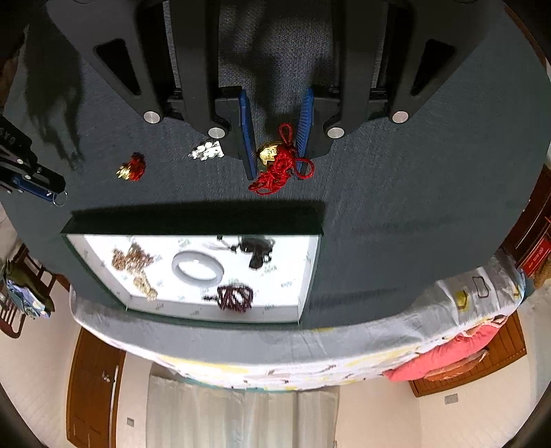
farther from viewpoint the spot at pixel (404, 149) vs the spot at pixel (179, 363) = The spot at pixel (179, 363).
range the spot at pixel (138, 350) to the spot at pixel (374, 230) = 70.7cm.
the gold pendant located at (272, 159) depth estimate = 11.1cm.
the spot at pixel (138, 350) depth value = 47.3cm.
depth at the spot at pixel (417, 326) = 47.7cm.
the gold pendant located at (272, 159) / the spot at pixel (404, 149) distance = 12.6cm.
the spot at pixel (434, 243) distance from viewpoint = 23.8cm.
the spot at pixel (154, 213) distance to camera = 19.2cm.
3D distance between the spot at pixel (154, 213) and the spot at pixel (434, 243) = 35.4cm.
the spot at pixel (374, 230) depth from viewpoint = 21.8cm.
